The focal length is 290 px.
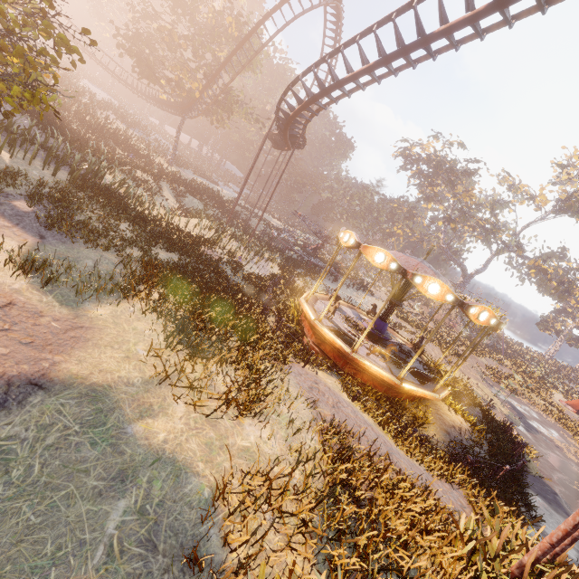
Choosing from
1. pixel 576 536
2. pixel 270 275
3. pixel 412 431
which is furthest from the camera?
pixel 270 275

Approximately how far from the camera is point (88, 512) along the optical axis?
3.13m

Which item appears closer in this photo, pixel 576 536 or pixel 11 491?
pixel 11 491

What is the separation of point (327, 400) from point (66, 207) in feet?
34.6

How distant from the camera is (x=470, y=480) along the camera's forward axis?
28.4ft

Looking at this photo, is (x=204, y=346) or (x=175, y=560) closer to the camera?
(x=175, y=560)

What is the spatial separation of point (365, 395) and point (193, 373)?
24.5 ft

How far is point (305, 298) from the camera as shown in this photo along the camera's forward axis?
14.1 metres

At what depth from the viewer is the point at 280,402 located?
620 cm

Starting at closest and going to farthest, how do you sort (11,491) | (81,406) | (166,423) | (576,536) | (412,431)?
(11,491) → (81,406) → (166,423) → (576,536) → (412,431)

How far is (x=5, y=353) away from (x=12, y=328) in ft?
1.97

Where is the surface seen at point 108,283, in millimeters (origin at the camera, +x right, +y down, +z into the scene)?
(-4467, -145, 7129)

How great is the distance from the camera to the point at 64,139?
1628 cm

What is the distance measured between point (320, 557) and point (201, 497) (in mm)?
1812

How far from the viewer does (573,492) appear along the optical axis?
1406 cm

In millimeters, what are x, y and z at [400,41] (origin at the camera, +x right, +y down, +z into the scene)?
(4597, -10300, 12008)

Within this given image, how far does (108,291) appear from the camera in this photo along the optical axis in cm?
658

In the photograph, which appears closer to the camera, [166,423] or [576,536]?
[166,423]

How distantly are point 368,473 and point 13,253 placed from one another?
8.23 m

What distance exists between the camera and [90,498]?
10.6 feet

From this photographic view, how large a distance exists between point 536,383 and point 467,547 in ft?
119

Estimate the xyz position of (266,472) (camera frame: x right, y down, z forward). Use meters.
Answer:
(-0.36, 2.85, 4.50)

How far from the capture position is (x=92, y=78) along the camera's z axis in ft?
170
